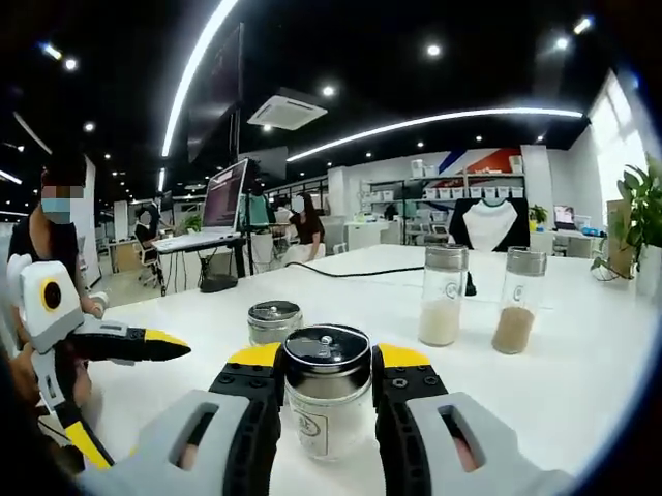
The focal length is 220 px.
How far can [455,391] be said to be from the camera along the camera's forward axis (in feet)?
0.511

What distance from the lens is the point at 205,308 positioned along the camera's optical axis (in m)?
0.484

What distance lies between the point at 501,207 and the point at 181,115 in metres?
3.621

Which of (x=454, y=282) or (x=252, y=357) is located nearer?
(x=252, y=357)

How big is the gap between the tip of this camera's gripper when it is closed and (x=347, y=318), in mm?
278

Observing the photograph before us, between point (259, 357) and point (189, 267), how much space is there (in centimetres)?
198.0

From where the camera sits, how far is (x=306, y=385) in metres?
0.089

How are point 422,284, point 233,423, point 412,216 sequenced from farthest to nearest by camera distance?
1. point 412,216
2. point 422,284
3. point 233,423

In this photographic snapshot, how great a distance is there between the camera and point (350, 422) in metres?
0.090

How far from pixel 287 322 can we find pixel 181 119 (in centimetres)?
349.9

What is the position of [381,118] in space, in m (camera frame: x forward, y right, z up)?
(3.237, 0.912, 2.249)

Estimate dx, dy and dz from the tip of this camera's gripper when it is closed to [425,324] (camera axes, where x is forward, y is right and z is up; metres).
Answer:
(0.142, 0.124, -0.052)

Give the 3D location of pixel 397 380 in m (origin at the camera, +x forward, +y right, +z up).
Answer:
(0.070, 0.027, -0.052)

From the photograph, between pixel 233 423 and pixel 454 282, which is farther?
pixel 454 282

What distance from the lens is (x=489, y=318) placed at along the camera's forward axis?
11.07 inches

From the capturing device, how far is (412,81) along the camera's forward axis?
2.167 metres

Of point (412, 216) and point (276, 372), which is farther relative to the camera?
point (412, 216)

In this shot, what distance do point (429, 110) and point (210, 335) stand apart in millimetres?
4053

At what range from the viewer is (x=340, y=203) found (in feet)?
18.004

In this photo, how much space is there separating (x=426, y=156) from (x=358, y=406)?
568.7cm

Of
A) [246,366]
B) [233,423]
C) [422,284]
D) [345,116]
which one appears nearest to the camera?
[233,423]

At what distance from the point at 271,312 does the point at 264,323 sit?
1.7cm

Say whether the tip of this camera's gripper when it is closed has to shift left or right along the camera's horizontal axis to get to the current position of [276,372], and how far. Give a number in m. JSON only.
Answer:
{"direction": "left", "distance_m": 0.034}

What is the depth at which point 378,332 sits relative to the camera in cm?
32.4

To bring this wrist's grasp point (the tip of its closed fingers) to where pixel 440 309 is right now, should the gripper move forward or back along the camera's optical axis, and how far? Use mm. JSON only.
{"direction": "forward", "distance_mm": 123}

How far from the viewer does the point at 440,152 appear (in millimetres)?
4447

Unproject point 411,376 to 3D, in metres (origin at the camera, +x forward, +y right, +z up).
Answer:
(0.072, 0.033, -0.051)
